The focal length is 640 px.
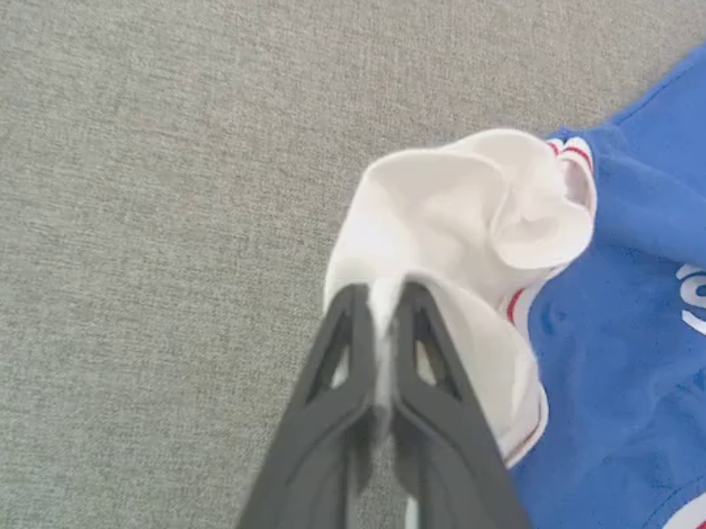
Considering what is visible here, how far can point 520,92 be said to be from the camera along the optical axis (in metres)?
0.256

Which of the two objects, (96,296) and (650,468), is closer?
(96,296)

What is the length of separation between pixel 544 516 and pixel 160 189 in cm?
16.0

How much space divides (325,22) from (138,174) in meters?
0.091

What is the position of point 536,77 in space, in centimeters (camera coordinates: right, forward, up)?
(7.6, 26.1, 7.8)

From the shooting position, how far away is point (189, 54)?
0.219 metres

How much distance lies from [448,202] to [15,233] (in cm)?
13.3

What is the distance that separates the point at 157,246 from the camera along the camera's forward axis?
0.652 feet

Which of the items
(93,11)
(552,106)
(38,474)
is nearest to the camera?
(38,474)

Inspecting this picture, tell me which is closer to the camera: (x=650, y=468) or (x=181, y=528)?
(x=181, y=528)

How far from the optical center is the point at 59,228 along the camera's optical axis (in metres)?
0.193

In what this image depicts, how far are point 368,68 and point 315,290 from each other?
88 mm

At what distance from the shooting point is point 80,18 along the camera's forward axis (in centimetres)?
21.3

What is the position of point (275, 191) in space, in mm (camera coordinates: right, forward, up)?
(-25, 212, 24)

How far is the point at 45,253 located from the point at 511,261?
13.5 cm

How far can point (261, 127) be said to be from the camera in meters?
0.217

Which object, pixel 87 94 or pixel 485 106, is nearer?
pixel 87 94

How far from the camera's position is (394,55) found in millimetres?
243

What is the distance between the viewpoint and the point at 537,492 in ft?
0.696

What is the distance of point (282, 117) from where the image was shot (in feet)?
0.723

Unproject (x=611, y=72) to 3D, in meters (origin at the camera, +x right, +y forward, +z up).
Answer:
(0.116, 0.277, 0.086)

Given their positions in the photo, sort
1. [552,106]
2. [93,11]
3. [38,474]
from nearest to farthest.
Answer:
[38,474] → [93,11] → [552,106]

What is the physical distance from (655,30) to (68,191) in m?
0.274
